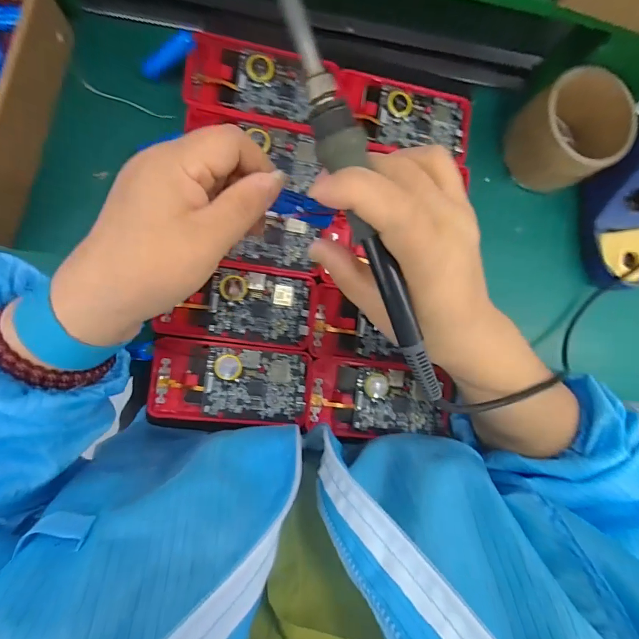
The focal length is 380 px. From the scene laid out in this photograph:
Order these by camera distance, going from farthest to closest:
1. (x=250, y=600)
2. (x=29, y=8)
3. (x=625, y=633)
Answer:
(x=29, y=8), (x=625, y=633), (x=250, y=600)

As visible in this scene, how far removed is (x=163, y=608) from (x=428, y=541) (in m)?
0.130

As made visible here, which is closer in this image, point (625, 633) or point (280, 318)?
point (625, 633)

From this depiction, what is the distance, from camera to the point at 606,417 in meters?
0.250

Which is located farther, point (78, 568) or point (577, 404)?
point (577, 404)

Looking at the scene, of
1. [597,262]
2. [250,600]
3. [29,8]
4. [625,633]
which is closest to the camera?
[250,600]

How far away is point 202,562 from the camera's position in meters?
0.185

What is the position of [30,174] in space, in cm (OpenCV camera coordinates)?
(-22.8, -11.5, 30.4)

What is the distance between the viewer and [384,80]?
1.104ft

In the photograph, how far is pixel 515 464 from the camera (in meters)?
0.262

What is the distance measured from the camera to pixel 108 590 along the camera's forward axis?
0.165 meters

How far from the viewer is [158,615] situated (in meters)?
0.168

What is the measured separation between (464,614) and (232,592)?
95mm

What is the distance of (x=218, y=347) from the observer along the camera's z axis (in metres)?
0.304

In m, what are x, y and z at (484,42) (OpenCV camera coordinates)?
(0.154, -0.258, 0.350)

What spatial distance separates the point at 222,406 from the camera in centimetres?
30.3

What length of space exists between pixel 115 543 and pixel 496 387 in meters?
0.224

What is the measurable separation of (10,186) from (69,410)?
202 mm

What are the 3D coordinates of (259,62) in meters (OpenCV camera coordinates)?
(-0.050, -0.217, 0.320)

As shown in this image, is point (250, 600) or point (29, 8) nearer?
point (250, 600)

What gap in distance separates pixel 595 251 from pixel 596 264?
13 millimetres

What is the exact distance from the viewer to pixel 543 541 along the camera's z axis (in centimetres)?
21.6

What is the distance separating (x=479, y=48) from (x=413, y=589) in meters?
0.435
